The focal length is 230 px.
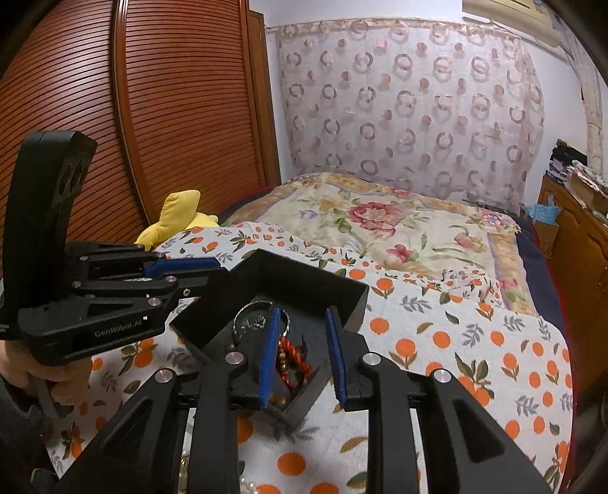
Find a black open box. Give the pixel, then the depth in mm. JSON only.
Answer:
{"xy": [312, 277], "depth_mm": 224}

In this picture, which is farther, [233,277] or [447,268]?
[447,268]

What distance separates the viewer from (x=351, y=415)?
0.155 m

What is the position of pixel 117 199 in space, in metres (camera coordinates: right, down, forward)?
(-0.666, -0.206, 0.628)

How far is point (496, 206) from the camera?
1420 millimetres

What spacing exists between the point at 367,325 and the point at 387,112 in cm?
189.7

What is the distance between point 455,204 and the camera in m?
1.056

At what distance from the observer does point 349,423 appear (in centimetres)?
15.0

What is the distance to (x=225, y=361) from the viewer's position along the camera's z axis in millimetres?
71

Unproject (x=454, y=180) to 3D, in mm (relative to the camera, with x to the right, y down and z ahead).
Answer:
(1251, -629, 1562)

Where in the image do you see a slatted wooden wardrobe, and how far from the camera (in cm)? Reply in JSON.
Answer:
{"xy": [152, 114], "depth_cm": 60.9}

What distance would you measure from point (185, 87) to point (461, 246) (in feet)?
4.228

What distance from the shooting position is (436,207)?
104.0cm

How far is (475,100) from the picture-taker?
1.096 m

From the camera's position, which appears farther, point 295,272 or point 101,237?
point 101,237

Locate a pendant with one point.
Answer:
[257,323]

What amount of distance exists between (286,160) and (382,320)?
2226 millimetres

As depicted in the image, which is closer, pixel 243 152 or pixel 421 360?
pixel 421 360

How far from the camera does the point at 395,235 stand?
2.868 feet

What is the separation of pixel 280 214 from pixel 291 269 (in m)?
0.789

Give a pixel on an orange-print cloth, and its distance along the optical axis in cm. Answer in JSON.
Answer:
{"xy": [475, 350], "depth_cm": 17.9}
